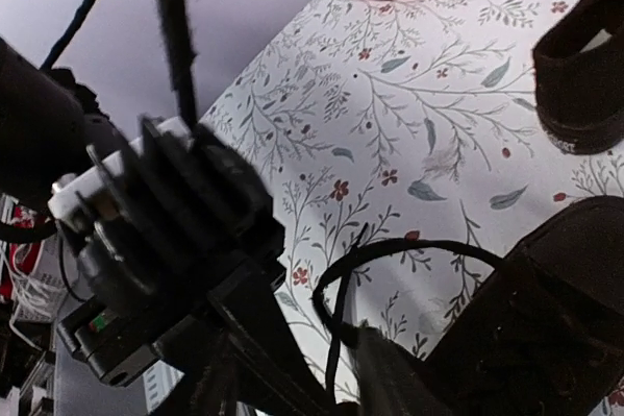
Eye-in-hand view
> In the gripper's own frame, what's the up/down move from the current aim to the shoe @ x=534, y=347?
24mm down
> L/R offset to the shoe @ x=534, y=347 from the tips?
95mm to the right
> if the hand moves 100mm straight ahead, does it still fall short of the floral cloth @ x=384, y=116
yes
> How far from the camera would you say the shoe @ x=534, y=347 is?
approximately 105mm
> how far is the floral cloth off the gripper centerline, left or right?
80mm to the right
